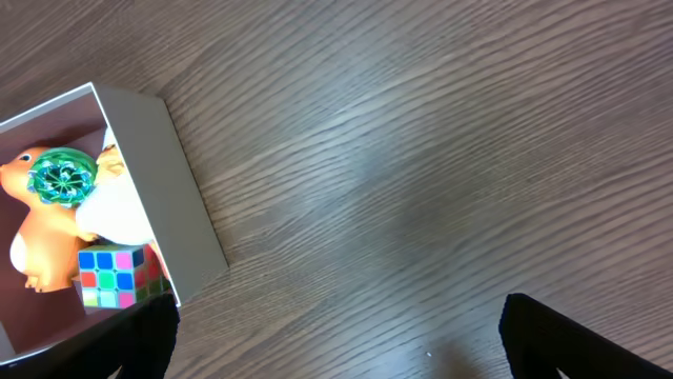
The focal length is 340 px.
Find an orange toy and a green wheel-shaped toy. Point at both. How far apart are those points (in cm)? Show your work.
Orange toy: pixel (49, 238), depth ≈ 31.7 cm
Green wheel-shaped toy: pixel (61, 174), depth ≈ 30.5 cm
Offset in the image plane ≈ 6.3 cm
Depth offset = 31.7 - 30.5 = 1.2 cm
Total distance = sqrt(offset in the image plane^2 + depth offset^2) = sqrt(6.3^2 + 1.2^2) = 6.4 cm
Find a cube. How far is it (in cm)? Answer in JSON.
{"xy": [122, 278], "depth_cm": 31.7}
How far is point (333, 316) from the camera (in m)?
0.354
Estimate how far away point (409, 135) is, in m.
0.325
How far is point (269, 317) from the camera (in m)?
0.364
